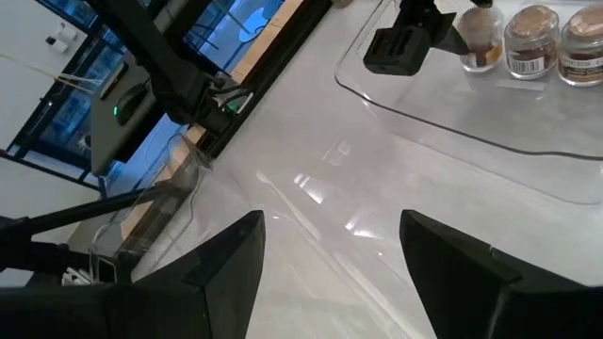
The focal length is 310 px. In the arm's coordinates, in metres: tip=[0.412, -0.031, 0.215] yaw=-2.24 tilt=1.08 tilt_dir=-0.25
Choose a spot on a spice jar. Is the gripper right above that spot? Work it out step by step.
Spice jar: at (580, 51)
Going straight down, the gripper lands at: (476, 306)
Offset right in the picture ≈ 0.137 m
Offset up in the picture ≈ 0.171 m
Picture right, in the arm's axes = (cos(yaw), sin(yaw)) = (cos(-2.24), sin(-2.24)) = (-0.620, -0.784)
Picture up, in the arm's axes = (-sin(yaw), cos(yaw)) = (0.784, -0.620)
Move = offset right × picture right + offset up × picture up = 0.137 × (-0.620, -0.784) + 0.171 × (0.784, -0.620) = (0.049, -0.213) m
Target = tip + move = (0.412, -0.031) + (0.049, -0.213) = (0.461, -0.244) m
Length of the move = √(0.049² + (-0.213)²) = 0.219 m
Lined up (within 0.02 m)? 0.219 ≥ 0.02, so no
